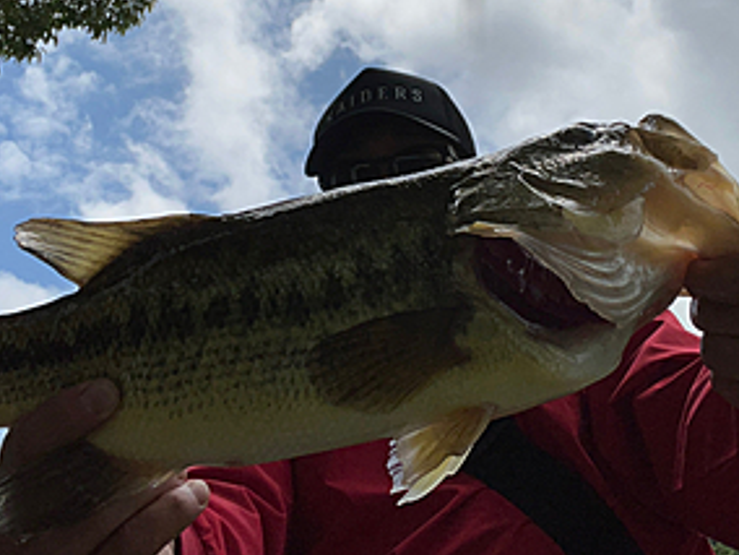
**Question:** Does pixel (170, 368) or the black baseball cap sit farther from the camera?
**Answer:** The black baseball cap is the more distant one.

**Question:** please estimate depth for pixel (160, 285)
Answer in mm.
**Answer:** Pixel (160, 285) sits about 618 mm away.

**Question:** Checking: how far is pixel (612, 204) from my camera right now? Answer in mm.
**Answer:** 584 mm or so.

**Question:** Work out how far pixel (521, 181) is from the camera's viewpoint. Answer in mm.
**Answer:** 602 mm or so.

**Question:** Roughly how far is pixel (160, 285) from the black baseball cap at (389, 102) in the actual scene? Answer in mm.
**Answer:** 592 mm or so.

